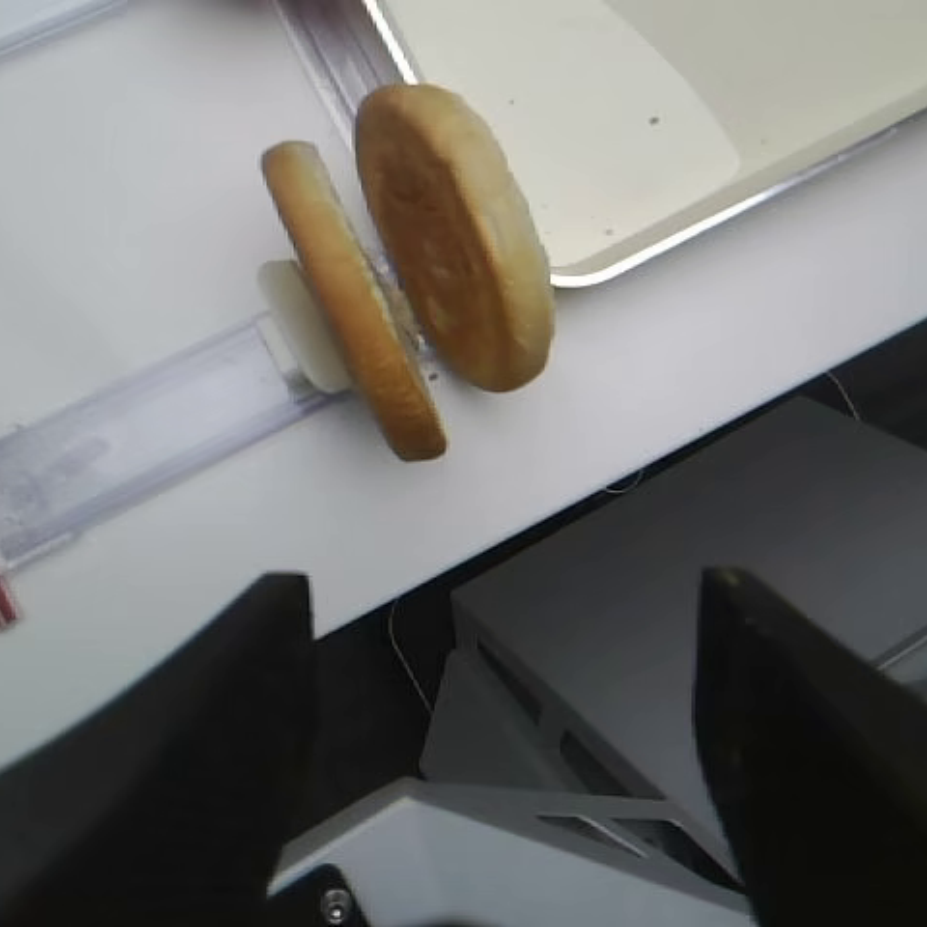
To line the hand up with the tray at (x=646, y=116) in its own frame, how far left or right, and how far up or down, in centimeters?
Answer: It's 5.1 centimeters right and 4.8 centimeters up in the gripper's frame.
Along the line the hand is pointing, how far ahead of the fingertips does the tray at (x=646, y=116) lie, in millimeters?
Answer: 235 millimeters or so.
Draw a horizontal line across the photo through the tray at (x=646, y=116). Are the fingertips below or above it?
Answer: The fingertips appear below the tray at (x=646, y=116) in the photo.
